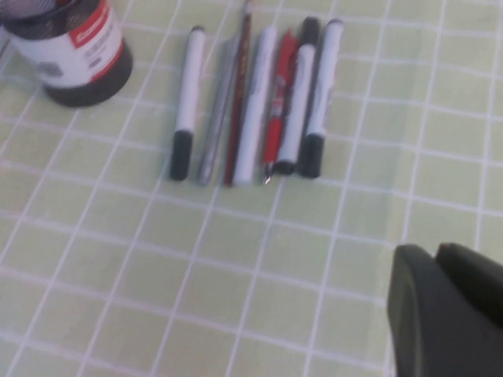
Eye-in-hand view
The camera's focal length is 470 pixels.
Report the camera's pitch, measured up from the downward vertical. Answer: 27 degrees
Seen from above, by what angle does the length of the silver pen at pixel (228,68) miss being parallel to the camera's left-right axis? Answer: 81 degrees
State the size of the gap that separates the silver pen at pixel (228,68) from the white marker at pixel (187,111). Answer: 0.9cm
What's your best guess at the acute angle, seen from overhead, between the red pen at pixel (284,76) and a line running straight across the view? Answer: 80 degrees
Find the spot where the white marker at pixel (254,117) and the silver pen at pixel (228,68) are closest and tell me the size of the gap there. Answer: 1.9cm
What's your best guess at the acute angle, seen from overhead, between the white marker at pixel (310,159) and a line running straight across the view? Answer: 79 degrees
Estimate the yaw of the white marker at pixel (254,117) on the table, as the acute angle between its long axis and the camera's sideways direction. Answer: 81 degrees
